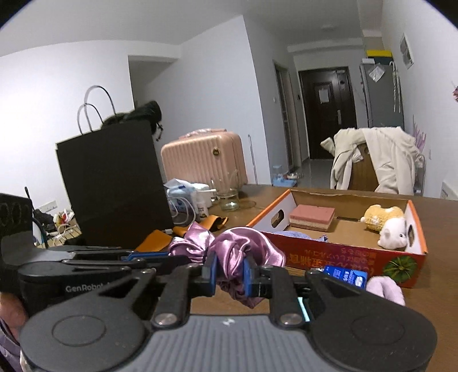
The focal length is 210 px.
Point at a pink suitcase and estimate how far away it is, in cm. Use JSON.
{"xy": [205, 159], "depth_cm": 74.0}
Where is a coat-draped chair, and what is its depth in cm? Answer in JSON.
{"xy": [375, 160], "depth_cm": 95.2}
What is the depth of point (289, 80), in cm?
359.4
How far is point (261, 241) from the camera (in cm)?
15.1
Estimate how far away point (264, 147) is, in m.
2.912
